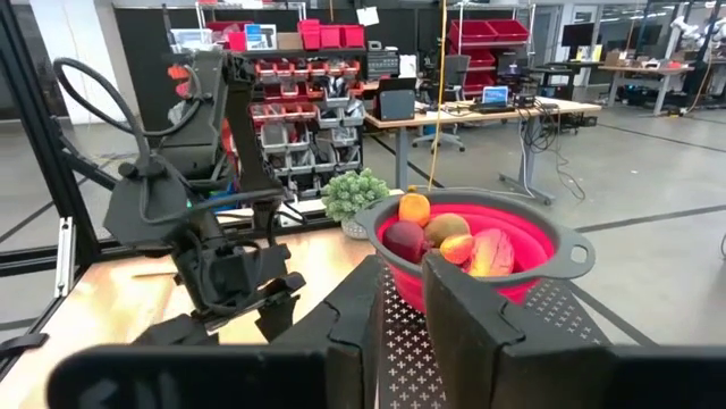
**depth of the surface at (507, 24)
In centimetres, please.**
approx. 503 cm

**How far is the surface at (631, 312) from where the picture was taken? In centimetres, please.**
approx. 181 cm

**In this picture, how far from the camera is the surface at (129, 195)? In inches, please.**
approx. 12 in

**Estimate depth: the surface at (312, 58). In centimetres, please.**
approx. 227 cm

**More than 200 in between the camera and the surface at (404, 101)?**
no

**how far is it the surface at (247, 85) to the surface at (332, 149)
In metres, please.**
approx. 1.89 m

